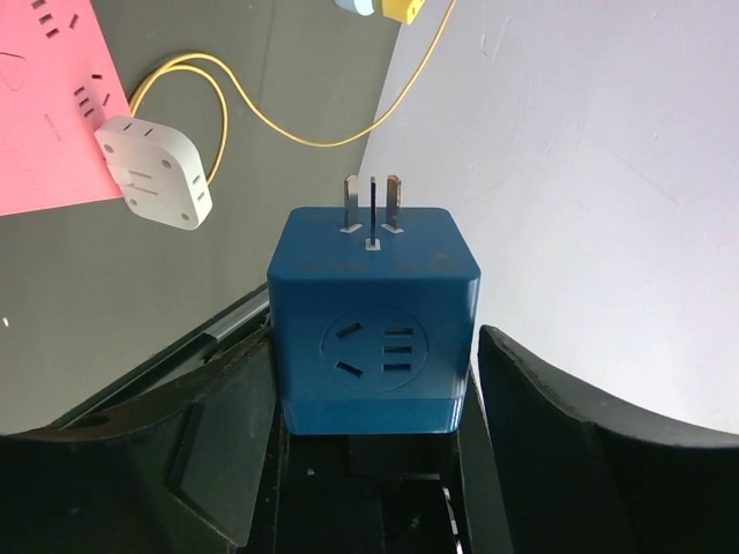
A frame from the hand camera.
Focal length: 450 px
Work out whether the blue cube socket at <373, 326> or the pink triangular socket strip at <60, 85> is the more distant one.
pink triangular socket strip

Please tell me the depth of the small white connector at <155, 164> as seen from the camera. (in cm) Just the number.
24.6

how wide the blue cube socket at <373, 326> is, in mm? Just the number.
56

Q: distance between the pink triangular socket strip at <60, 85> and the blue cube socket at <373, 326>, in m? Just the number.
0.209

